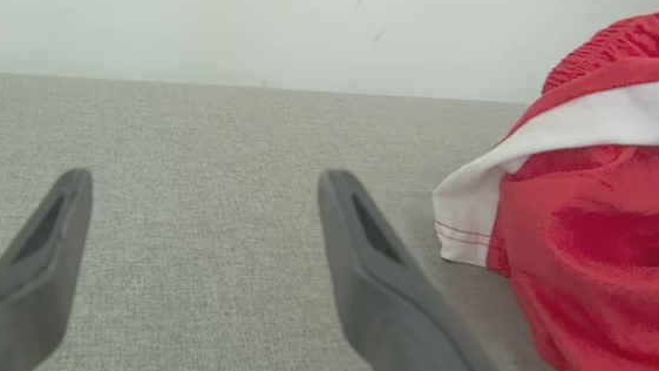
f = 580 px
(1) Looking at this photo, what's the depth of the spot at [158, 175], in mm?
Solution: 311 mm
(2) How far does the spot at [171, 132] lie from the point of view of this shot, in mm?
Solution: 353 mm
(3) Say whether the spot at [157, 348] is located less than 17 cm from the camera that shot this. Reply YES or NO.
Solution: NO
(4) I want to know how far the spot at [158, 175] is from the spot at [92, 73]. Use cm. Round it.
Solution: 31 cm
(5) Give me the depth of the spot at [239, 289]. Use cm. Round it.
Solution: 26 cm
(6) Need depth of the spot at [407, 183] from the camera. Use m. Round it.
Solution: 0.37 m
